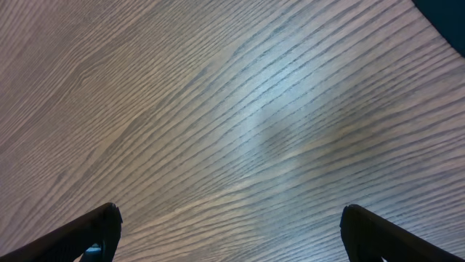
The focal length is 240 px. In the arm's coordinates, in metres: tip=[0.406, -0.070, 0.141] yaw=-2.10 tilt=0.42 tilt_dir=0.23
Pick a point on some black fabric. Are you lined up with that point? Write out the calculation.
Black fabric: pixel (453, 25)
Where the gripper would land: (274, 146)
Error right in the picture ≈ 0.133 m
Error up in the picture ≈ 0.103 m
Picture right, in the arm's axes = (cos(yaw), sin(yaw)) = (cos(-2.10), sin(-2.10)) = (-0.505, -0.863)
Picture up, in the arm's axes = (-sin(yaw), cos(yaw)) = (0.863, -0.505)
Move = error right · picture right + error up · picture up = 0.133 · (-0.505, -0.863) + 0.103 · (0.863, -0.505) = (0.022, -0.167) m
Target = tip + move = (0.406, -0.070) + (0.022, -0.167) = (0.428, -0.237) m
Distance to move = √(0.022² + (-0.167)²) = 0.168 m
Lined up (within 0.02 m)? 0.168 ≥ 0.02, so no
